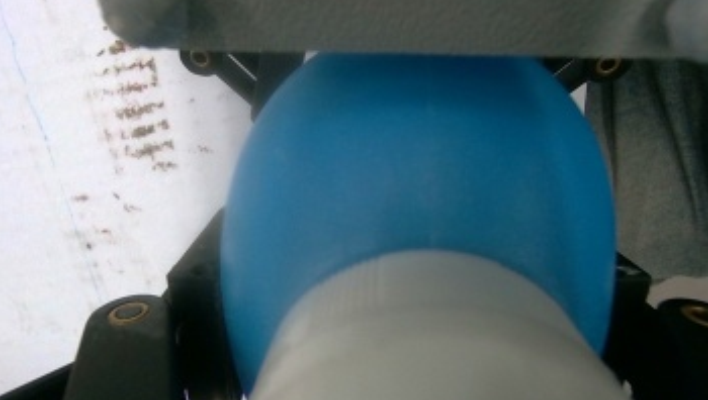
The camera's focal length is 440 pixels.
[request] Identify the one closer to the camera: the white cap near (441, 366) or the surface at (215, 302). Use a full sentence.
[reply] In this photo, of the white cap near (441, 366) and the surface at (215, 302), the one closer to the camera is the white cap near (441, 366).
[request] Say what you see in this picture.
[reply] A smooth, rounded blue object with a pale cylindrical part in front of it sits between black gripper parts, with grey material and a marked white surface around it.
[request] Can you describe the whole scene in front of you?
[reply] A rounded blue object with a pale, whitish cylindrical end fills the middle of the view, with black gripper parts on both sides. On the left is a white surface with rows of brown marks and a thin blue line. A grey item runs across the top, and grey fabric hangs at the right.
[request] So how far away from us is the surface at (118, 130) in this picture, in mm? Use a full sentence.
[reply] The surface at (118, 130) sits 246 mm from the camera.
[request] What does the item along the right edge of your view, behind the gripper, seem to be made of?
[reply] It seems to be made of fabric.
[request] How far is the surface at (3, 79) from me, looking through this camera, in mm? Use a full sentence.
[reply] The distance between the lens and the surface at (3, 79) is 241 mm.
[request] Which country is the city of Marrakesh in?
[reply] Morocco
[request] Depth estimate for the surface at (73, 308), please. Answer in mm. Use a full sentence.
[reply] The photo places the surface at (73, 308) at a depth of 287 mm.
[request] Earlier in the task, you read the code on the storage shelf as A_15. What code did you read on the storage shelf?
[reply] The code on the storage shelf was A_15.
